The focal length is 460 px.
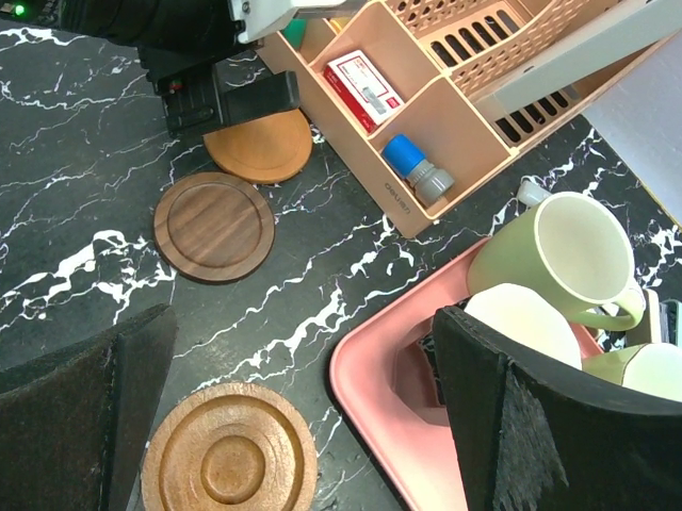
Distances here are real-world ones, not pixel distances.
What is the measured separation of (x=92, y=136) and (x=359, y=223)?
0.219 meters

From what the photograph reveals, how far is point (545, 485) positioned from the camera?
77 mm

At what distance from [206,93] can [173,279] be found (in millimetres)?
130

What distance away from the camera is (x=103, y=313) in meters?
0.304

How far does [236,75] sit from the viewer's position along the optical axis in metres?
0.404

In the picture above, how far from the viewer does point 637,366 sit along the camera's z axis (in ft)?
0.923

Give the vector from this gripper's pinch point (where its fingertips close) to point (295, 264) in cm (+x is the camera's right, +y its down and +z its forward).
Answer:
(-2.3, -1.2, 21.1)

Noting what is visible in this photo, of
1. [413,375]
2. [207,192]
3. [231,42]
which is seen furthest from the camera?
[207,192]

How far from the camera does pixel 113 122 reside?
0.353 m

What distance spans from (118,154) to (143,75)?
0.079 m

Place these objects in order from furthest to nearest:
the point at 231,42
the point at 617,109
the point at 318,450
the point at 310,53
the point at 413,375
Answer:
the point at 617,109 → the point at 310,53 → the point at 318,450 → the point at 413,375 → the point at 231,42

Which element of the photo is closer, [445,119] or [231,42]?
[231,42]

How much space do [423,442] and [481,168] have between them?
21.5 cm

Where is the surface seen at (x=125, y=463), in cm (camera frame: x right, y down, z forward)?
(-5.2, 5.1, 10.9)

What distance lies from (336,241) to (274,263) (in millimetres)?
55

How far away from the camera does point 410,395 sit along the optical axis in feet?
0.974

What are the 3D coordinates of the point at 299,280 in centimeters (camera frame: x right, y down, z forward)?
(-3.2, 1.9, 35.6)

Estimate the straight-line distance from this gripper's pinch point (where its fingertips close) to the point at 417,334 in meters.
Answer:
0.179

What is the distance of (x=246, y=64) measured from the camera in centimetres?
41.1

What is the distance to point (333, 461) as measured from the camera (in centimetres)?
31.7

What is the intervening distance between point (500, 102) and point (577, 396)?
0.320 metres

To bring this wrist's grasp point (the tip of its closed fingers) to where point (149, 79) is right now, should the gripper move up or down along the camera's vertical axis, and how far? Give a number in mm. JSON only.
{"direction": "up", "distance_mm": 130}

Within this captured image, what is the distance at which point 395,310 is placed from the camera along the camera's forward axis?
1.204 feet

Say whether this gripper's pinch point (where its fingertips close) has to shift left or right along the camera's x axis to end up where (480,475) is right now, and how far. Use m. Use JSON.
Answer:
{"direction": "right", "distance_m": 0.045}

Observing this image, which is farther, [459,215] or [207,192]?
[459,215]

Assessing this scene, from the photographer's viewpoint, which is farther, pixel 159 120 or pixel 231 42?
pixel 159 120

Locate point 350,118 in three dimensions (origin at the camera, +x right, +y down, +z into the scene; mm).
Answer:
(7, -110, 373)
